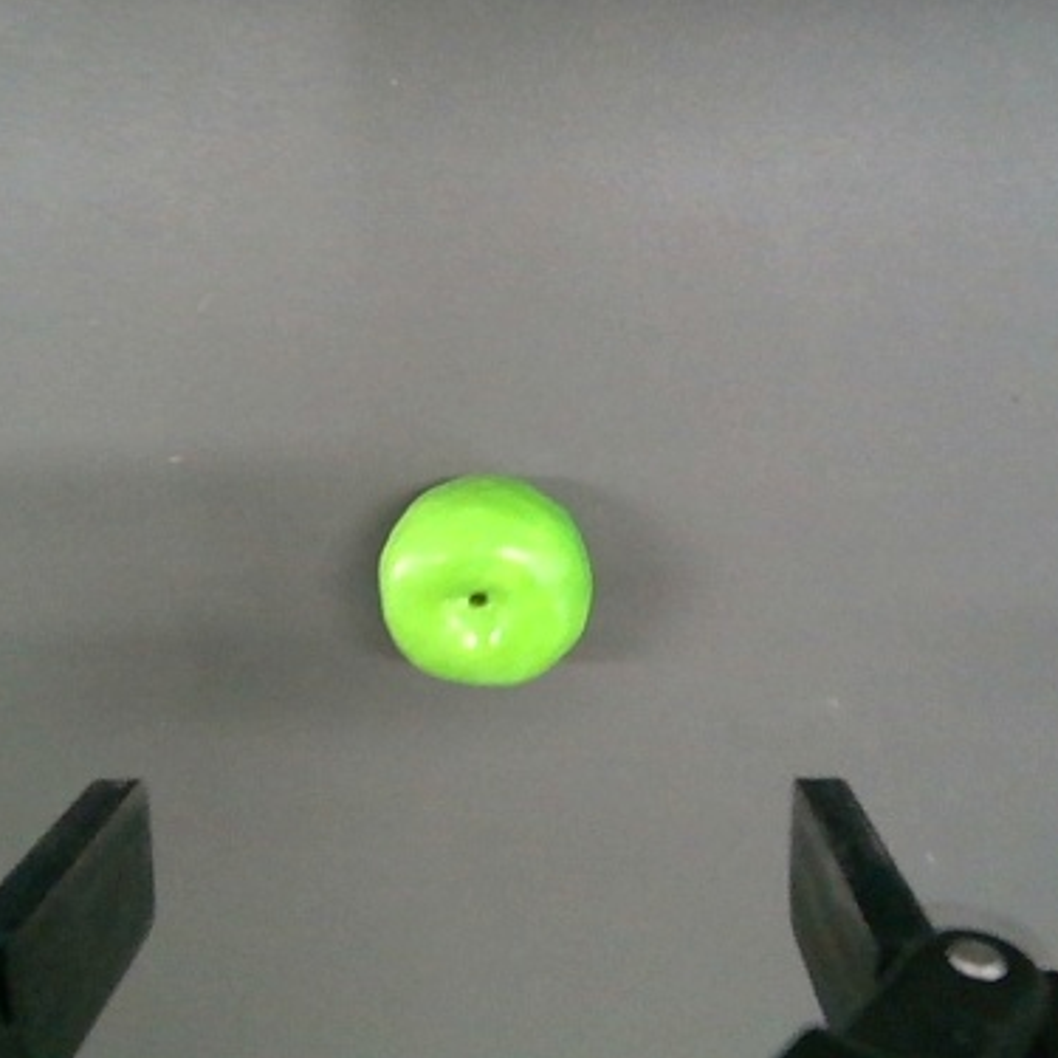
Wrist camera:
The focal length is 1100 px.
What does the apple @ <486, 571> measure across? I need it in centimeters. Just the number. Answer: 7.6
